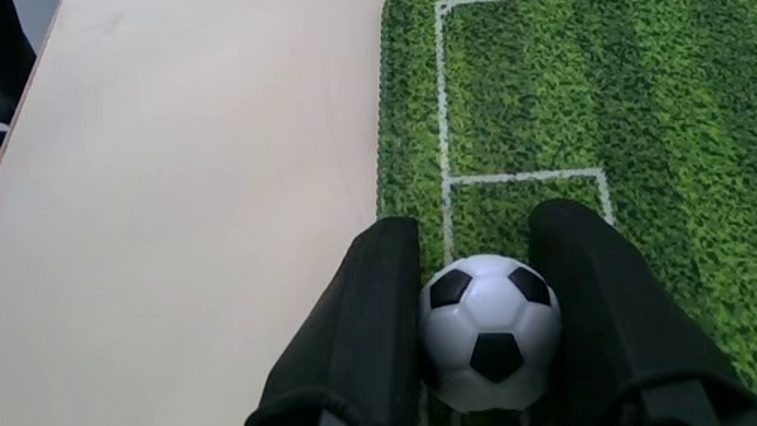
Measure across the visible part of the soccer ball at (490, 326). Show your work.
Actual size ~ 2.0 cm
Edges: (487, 253), (495, 408)
Apparent size = sqrt((495 - 487)**2 + (408 - 253)**2) = 155 px
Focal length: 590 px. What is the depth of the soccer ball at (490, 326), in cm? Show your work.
Distance = focal length * actual size / apparent size = 590 * 2.0 / 155 = 7.6 cm
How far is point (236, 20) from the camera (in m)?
0.138
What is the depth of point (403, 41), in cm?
12.8
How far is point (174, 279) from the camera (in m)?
0.106
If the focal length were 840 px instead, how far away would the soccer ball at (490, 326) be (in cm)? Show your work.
Distance = focal length * actual size / apparent size = 840 * 2.0 / 155 = 10.8 cm
